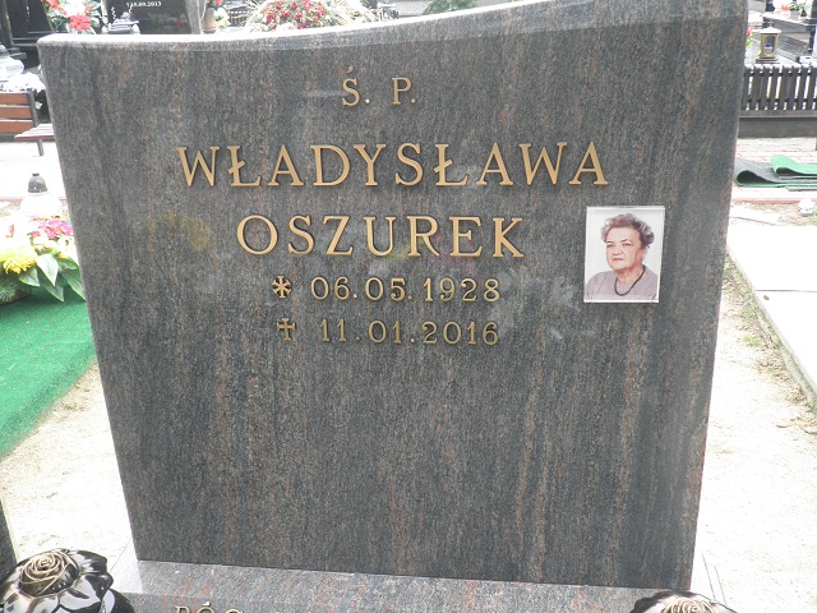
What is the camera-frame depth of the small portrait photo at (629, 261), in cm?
111.2
